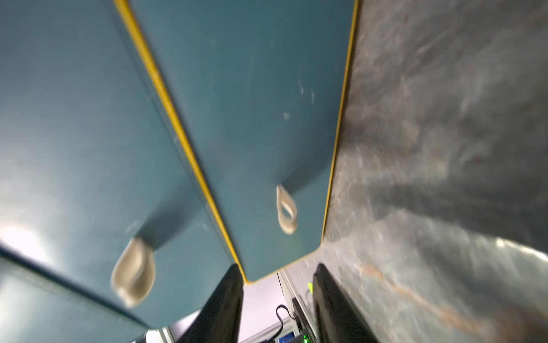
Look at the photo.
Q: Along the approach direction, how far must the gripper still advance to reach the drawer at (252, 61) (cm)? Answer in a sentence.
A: Ignoring sideways offset, the drawer at (252, 61) is ahead of the fingertips along the gripper's pointing direction by 1.1 centimetres.
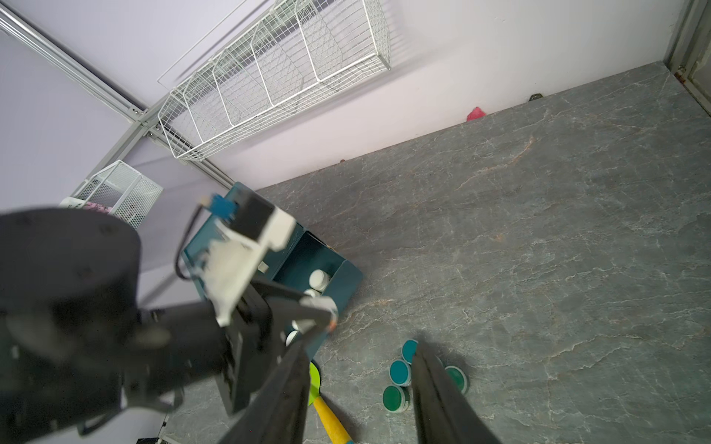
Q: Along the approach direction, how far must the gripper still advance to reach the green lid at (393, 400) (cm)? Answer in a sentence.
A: Ignoring sideways offset, the green lid at (393, 400) is ahead of the fingertips along the gripper's pointing direction by 16.1 centimetres.
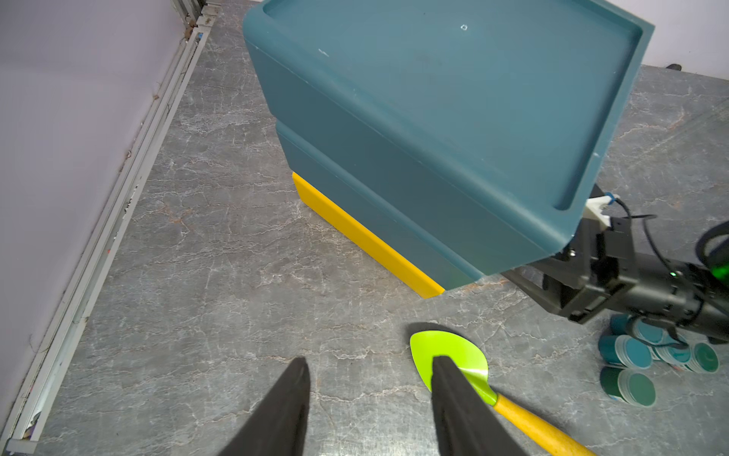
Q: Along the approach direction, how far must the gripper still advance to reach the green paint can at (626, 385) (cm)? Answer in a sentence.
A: Ignoring sideways offset, the green paint can at (626, 385) is ahead of the fingertips along the gripper's pointing direction by 11.4 centimetres.
